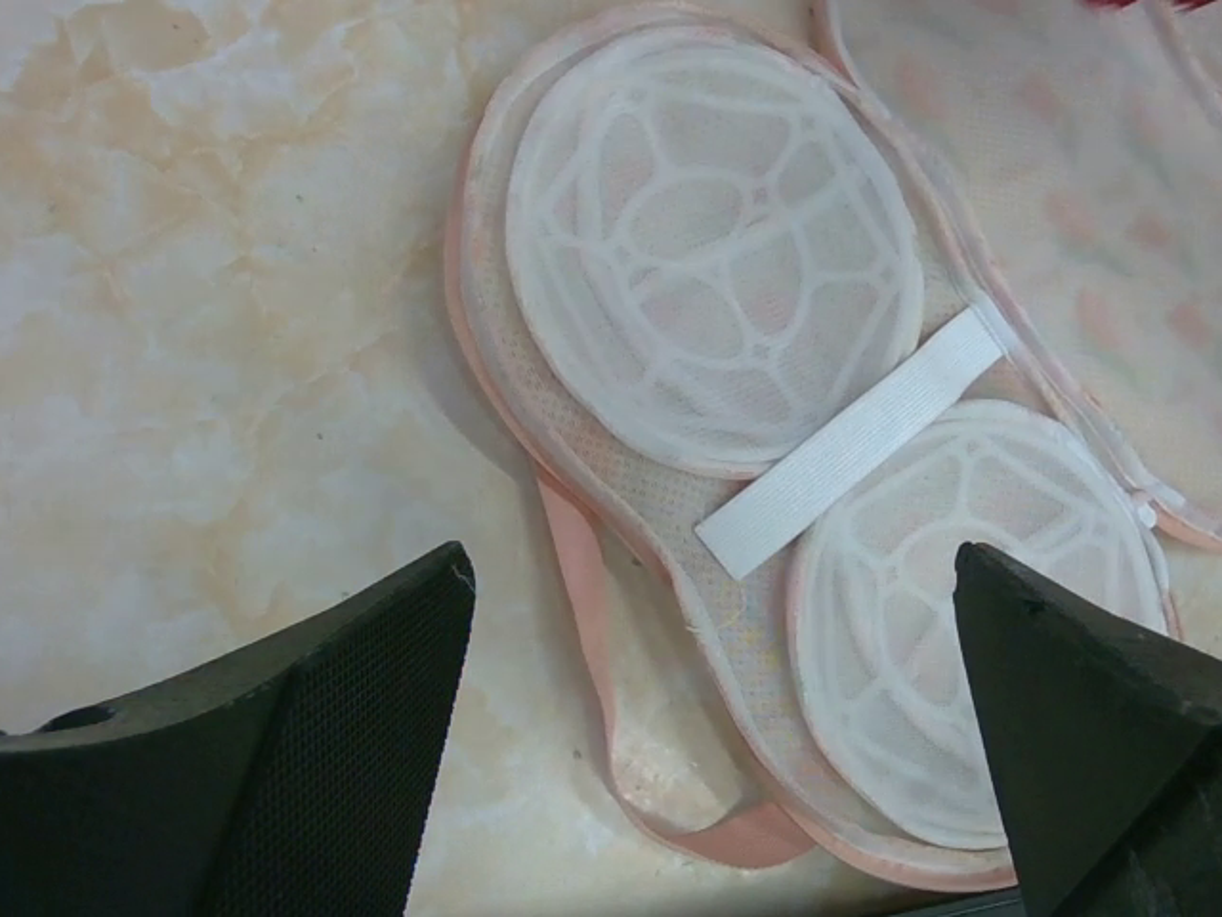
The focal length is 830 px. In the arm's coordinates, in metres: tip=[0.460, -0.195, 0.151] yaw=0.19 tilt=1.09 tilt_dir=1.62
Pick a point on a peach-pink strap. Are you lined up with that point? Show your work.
Peach-pink strap: at (753, 839)
Spot straight below the gripper: (610, 592)
Gap right in the image ≈ 0.047 m
Gap up in the image ≈ -0.078 m
Image right, in the arm's axes = (cos(yaw), sin(yaw)) = (cos(0.19), sin(0.19)) = (0.982, 0.189)
Image up, in the arm's axes = (-sin(yaw), cos(yaw)) = (-0.189, 0.982)
Move = gap right × image right + gap up × image up = 0.047 × (0.982, 0.189) + (-0.078) × (-0.189, 0.982) = (0.061, -0.068) m
New position = tip + move = (0.460, -0.195) + (0.061, -0.068) = (0.521, -0.263) m
Length of the move = √(0.061² + (-0.068)²) = 0.091 m
Lined up (within 0.02 m)? 0.091 ≥ 0.02, so no
